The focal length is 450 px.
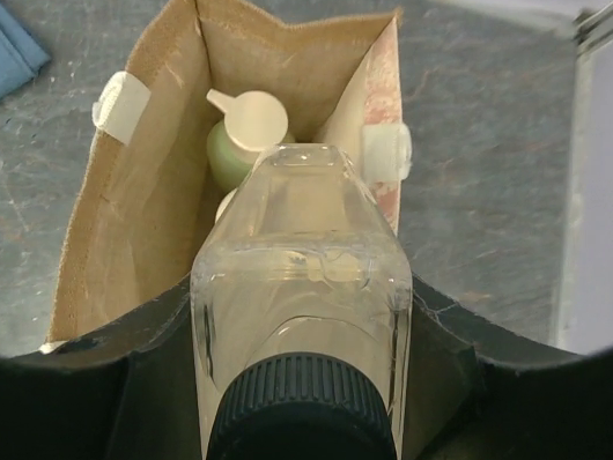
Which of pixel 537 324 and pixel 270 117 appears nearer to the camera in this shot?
pixel 270 117

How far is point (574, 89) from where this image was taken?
23.29 inches

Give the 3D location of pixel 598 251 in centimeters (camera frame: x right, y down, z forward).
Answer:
(35.7, 2.6, 54.6)

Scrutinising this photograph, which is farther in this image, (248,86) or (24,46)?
(24,46)

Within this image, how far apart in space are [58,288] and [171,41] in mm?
162

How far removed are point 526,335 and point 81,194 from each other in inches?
20.08

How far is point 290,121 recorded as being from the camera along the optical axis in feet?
1.379

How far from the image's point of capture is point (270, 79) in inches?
13.35

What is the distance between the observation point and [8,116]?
485 millimetres

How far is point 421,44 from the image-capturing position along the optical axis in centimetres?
56.5

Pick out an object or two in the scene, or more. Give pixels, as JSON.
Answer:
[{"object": "clear bottle", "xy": [300, 246]}]

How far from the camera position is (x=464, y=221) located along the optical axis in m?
0.548

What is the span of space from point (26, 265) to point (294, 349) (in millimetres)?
469

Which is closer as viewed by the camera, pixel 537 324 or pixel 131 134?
pixel 131 134

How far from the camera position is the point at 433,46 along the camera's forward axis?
1.860 feet

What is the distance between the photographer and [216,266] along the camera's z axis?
108 millimetres

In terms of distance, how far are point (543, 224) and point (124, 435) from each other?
59.5 cm

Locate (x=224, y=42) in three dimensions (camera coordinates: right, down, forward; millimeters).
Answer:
(-56, -130, 307)
